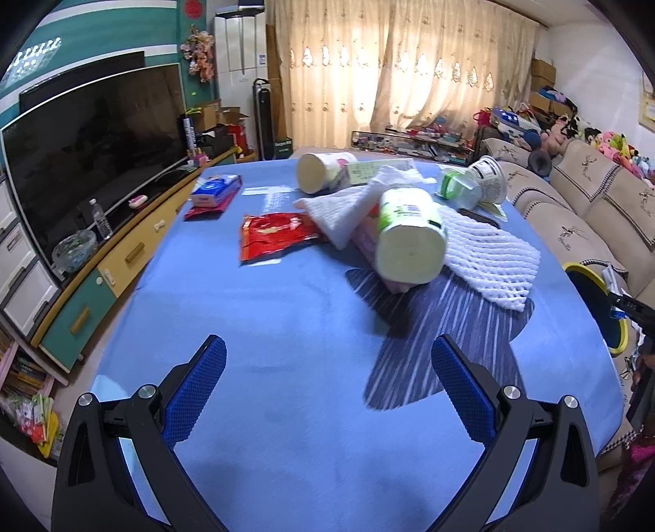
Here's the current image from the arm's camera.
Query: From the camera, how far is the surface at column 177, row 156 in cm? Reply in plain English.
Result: The z-distance from the camera to the surface at column 177, row 156 is 158 cm.
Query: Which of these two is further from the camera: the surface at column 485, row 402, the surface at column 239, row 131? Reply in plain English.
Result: Of the surface at column 485, row 402 and the surface at column 239, row 131, the camera is farther from the surface at column 239, row 131.
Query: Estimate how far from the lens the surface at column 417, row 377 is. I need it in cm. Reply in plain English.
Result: The distance from the camera to the surface at column 417, row 377 is 18 cm.
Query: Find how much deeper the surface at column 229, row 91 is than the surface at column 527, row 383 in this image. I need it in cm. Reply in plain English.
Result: Along the optical axis, the surface at column 229, row 91 is offset behind the surface at column 527, row 383 by 172 cm.
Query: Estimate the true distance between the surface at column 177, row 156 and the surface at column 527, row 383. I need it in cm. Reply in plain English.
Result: The distance of the surface at column 177, row 156 from the surface at column 527, row 383 is about 219 cm.
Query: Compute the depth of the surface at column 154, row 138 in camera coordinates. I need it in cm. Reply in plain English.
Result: Looking through the camera, the surface at column 154, row 138 is about 131 cm away.
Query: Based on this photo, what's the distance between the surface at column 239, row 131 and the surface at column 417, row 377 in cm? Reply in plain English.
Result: The actual distance between the surface at column 239, row 131 and the surface at column 417, row 377 is close to 244 cm.
